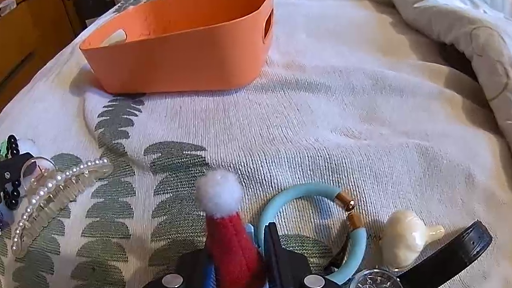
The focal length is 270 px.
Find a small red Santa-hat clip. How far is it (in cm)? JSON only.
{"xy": [233, 254], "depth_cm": 9.3}
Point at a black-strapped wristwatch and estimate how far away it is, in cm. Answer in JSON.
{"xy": [378, 286], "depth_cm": 11.5}
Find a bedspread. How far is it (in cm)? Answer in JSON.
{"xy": [353, 112], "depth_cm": 20.8}
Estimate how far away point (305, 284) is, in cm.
7.5
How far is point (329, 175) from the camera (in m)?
0.157
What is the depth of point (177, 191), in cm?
16.9
